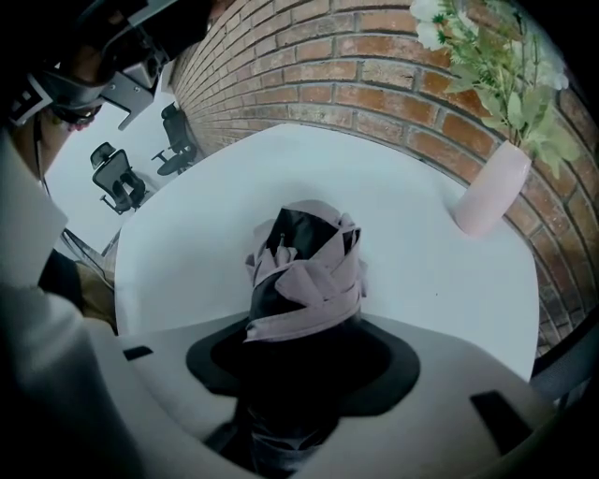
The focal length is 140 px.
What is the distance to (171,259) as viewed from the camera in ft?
0.492

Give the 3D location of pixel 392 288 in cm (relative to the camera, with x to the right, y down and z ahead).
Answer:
(8.3, 4.4, 11.1)

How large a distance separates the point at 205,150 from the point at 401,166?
6.794 feet

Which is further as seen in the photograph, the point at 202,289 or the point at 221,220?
the point at 221,220

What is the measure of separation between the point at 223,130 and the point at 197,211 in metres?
0.977

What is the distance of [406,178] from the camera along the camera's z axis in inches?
7.60

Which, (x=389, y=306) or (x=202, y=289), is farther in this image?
(x=202, y=289)

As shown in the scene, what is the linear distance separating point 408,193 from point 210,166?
40.5 cm

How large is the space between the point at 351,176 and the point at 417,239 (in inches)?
5.15

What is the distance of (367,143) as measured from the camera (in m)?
0.269

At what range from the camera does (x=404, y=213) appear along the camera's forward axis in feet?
0.506

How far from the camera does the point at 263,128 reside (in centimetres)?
50.3

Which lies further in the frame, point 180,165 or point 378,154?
point 180,165

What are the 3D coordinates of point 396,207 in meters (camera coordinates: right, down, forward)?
(0.124, -0.042, 0.161)

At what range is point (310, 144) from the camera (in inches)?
10.98

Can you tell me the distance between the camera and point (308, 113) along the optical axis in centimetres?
33.2

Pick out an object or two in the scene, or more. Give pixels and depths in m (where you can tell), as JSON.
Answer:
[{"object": "pink vase", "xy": [491, 198]}, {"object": "white table", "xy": [375, 178], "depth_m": 0.196}]

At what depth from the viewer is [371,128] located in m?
0.256
